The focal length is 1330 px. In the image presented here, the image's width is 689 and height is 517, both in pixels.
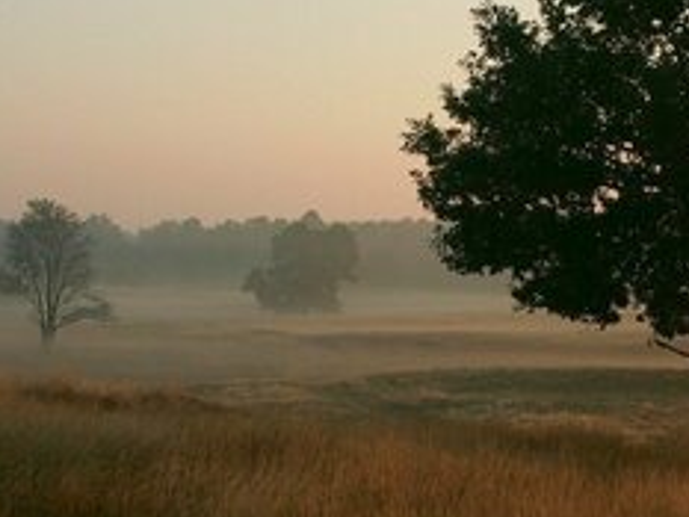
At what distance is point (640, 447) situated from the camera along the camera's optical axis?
23229 millimetres

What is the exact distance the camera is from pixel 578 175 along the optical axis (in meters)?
21.4

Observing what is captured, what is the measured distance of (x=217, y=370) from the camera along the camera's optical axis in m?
64.9

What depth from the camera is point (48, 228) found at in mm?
79176

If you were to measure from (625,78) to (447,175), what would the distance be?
3404 millimetres

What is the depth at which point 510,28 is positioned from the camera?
74.7ft

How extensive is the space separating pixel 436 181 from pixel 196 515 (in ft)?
38.5

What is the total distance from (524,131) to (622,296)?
3186 millimetres

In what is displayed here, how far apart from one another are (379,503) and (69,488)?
10.7ft

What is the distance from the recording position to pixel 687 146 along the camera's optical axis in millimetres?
20774

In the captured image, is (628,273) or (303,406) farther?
(303,406)

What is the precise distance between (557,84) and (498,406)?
1980cm

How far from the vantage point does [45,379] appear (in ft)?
105

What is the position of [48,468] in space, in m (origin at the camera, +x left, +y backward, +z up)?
(3.16, -14.14, -2.24)

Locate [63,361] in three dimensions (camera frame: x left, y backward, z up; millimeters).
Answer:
(14834, -69867, -5459)

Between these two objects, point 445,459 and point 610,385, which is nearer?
point 445,459

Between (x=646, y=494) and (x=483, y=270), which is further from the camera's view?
(x=483, y=270)

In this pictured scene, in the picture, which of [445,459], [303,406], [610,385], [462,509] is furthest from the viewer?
[610,385]

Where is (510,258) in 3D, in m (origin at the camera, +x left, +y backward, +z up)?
(-2.81, -22.65, 0.00)

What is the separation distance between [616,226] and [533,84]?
264 cm

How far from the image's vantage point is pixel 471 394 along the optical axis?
4386cm

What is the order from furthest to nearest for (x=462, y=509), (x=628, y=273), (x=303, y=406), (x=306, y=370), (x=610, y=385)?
1. (x=306, y=370)
2. (x=610, y=385)
3. (x=303, y=406)
4. (x=628, y=273)
5. (x=462, y=509)

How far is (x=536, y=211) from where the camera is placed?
872 inches
